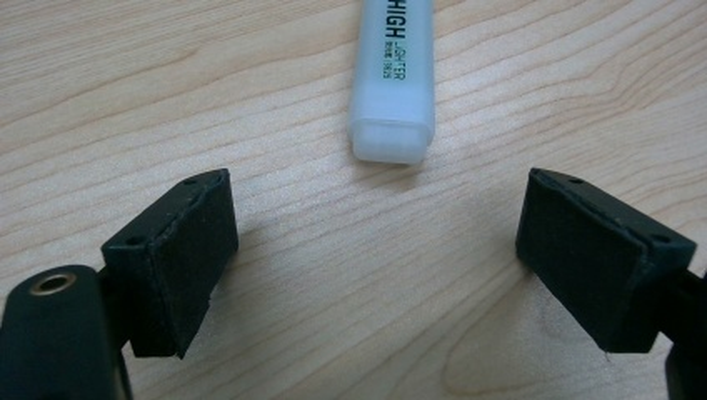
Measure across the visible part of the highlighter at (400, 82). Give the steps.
Actual size ≈ 2.4 cm
Edges: (354, 82), (432, 82)
Apparent size = 432 - 354 = 78 px
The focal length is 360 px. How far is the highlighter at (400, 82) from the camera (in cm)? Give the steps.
Distance = focal length * actual size / apparent size = 360 * 2.4 / 78 = 11.1 cm
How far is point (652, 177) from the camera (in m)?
0.113
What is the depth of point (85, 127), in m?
0.118
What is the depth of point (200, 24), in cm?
13.7
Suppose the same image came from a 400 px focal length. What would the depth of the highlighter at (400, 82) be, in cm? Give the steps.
Distance = focal length * actual size / apparent size = 400 * 2.4 / 78 = 12.3 cm
